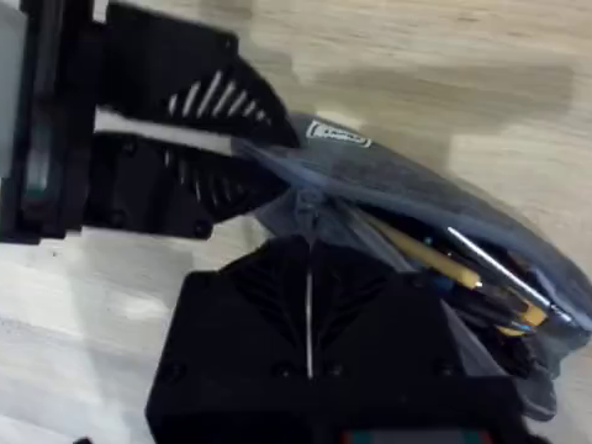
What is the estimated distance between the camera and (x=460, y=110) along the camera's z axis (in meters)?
0.28

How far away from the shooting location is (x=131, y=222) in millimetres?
186

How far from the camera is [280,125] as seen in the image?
225 millimetres

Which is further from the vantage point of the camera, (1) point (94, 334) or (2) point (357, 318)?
(1) point (94, 334)

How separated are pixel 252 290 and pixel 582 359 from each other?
0.27m

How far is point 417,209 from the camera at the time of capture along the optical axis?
0.22 m

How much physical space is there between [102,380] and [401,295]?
1.034 ft

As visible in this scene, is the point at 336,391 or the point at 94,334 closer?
the point at 336,391

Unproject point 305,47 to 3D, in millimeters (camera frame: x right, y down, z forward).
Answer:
(6, -114, 294)

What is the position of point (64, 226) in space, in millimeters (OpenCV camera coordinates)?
(-83, 2, 164)

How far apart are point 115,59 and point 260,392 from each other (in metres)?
0.13

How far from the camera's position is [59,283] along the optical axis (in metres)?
0.36

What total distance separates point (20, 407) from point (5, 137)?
0.33m

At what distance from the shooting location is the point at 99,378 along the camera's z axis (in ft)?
1.20

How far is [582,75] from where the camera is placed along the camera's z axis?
0.27 meters

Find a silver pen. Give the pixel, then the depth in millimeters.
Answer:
[501, 268], 258 millimeters

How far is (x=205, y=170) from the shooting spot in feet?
0.68

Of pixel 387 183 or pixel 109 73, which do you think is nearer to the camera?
pixel 109 73
